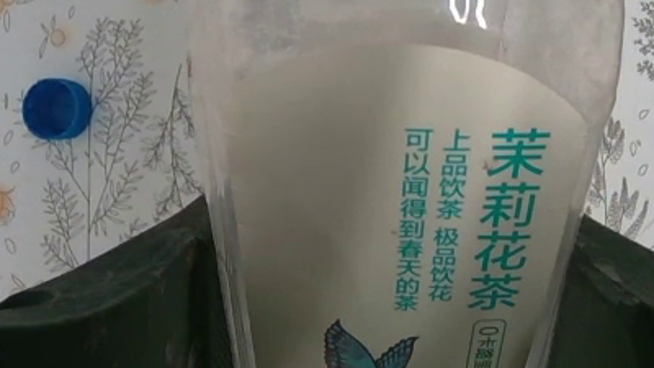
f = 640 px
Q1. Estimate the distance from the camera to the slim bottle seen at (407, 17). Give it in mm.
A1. 69 millimeters from the camera.

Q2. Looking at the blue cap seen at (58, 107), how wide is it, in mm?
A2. roughly 33 millimeters

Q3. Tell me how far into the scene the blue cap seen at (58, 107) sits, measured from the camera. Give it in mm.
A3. The depth is 318 millimeters.

